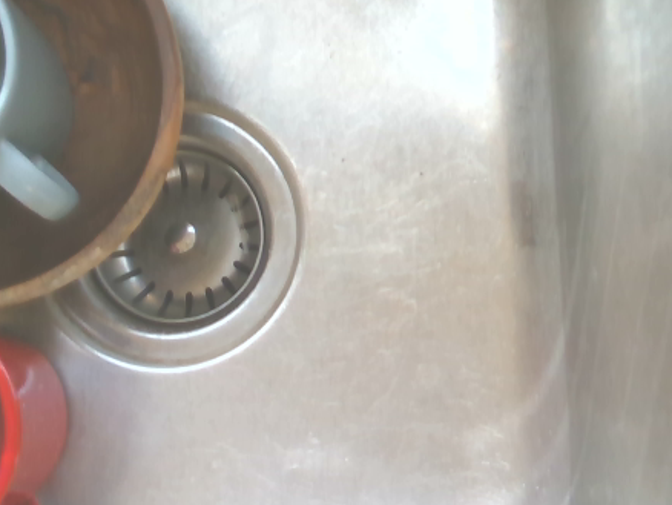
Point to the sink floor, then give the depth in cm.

<408, 249>, 33.6 cm

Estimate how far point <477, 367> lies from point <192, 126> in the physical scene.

The estimated distance from point <477, 367> to point <192, 126> is 13.5 cm.

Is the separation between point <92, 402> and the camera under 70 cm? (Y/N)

Y.

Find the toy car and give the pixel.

I don't see any toy car in this image.

